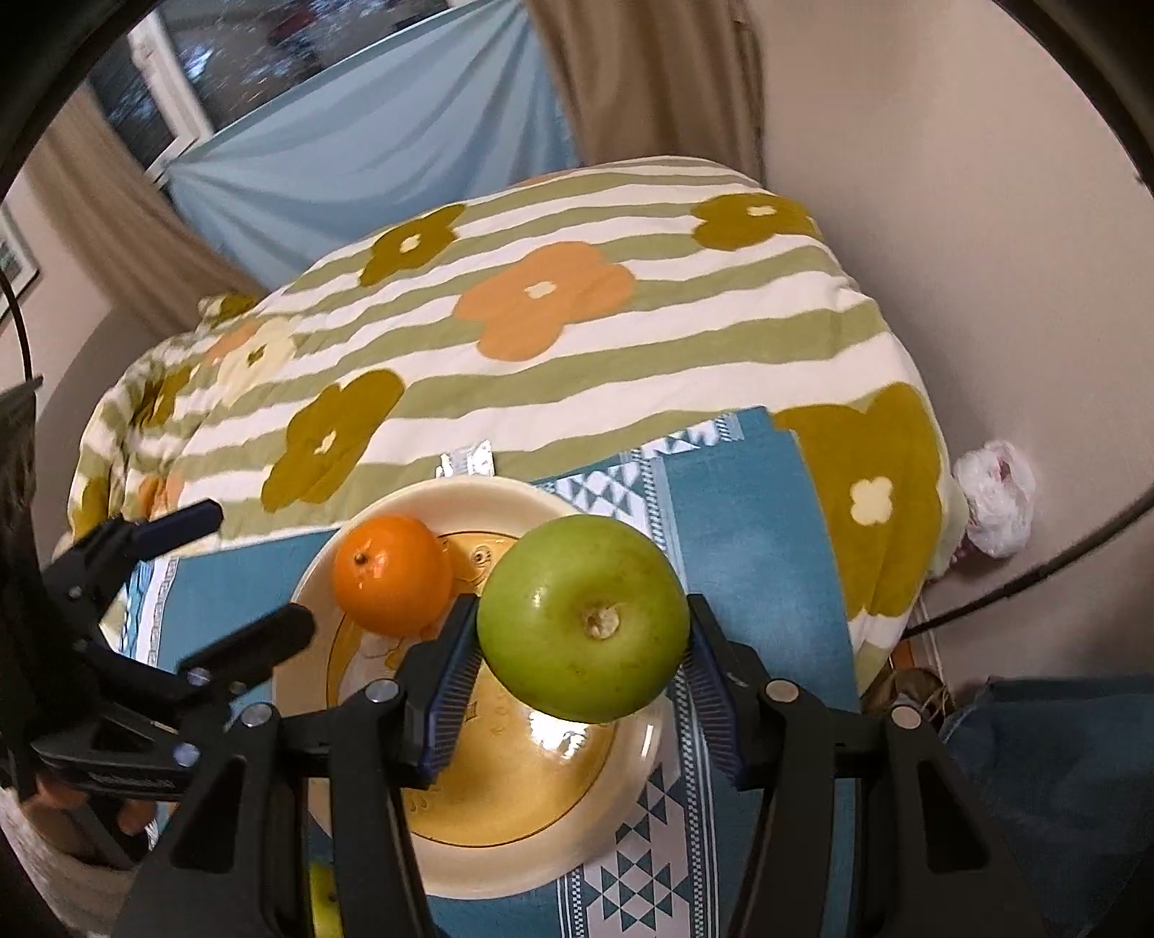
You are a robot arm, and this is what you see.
1. Would a person carrying the round orange mandarin over to the glossy green apple have to move it toward the right or the left side of the photo?
right
2. In this wrist-camera image, is the glossy green apple farther from the camera than the round orange mandarin or closer to it?
closer
3. Would the glossy green apple be narrow enough to fit between fingers spread 10 centimetres apart?
Yes.
